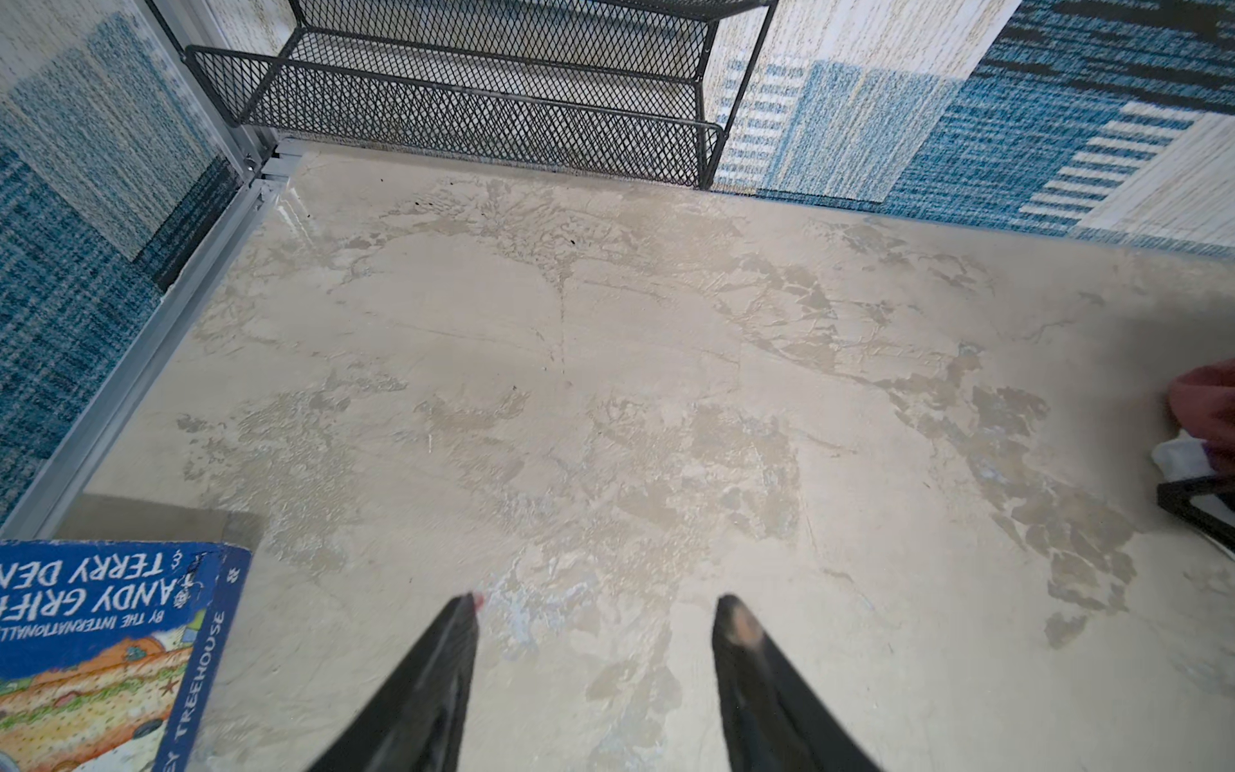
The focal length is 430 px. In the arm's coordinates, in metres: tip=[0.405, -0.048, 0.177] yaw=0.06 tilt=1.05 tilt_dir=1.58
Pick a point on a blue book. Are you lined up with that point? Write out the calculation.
Blue book: pixel (118, 615)
Going straight down, the gripper lands at: (563, 656)
Error right in the image ≈ -0.204 m
Error up in the image ≈ 0.015 m
Image right, in the arm's axes = (cos(yaw), sin(yaw)) = (cos(0.06), sin(0.06)) = (0.998, 0.060)
Image up, in the arm's axes = (-sin(yaw), cos(yaw)) = (-0.060, 0.998)
Move = error right × image right + error up × image up = -0.204 × (0.998, 0.060) + 0.015 × (-0.060, 0.998) = (-0.204, 0.003) m
New position = tip + move = (0.405, -0.048) + (-0.204, 0.003) = (0.201, -0.045) m
Distance to move = √((-0.204)² + 0.003²) = 0.204 m
Lined up (within 0.02 m)? 0.204 ≥ 0.02, so no
